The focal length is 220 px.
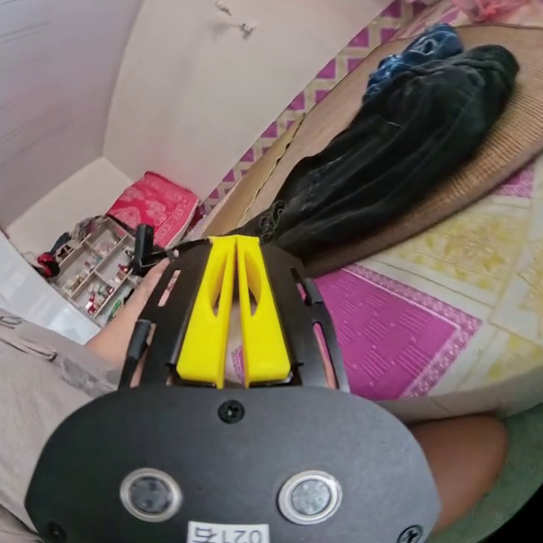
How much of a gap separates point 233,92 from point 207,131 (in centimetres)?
59.9

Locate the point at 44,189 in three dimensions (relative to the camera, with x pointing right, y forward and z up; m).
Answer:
(-3.430, 2.118, 1.141)

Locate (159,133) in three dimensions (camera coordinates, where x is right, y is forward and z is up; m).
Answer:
(-1.462, 2.376, 1.823)

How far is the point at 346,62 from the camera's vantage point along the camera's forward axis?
4.360 ft

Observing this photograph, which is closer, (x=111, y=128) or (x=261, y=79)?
(x=261, y=79)

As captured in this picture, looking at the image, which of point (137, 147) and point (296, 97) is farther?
point (137, 147)

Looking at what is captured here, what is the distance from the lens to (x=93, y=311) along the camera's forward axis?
2333 mm

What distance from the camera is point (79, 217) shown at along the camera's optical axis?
252.9cm

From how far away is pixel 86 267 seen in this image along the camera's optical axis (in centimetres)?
241.0

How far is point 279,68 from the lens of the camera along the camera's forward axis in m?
1.52

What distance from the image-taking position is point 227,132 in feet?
7.18

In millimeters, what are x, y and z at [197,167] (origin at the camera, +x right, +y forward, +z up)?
(-969, 2678, 1382)

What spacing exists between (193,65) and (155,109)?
2.765ft

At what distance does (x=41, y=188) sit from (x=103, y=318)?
2.23 meters

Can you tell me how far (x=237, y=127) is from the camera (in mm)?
2109

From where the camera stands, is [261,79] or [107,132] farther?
[107,132]

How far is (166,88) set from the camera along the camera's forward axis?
1.86 meters

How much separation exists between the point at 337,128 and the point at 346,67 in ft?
5.01

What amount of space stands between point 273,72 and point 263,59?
161 millimetres

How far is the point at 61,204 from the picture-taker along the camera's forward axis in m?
2.37

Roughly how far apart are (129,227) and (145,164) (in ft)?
3.73
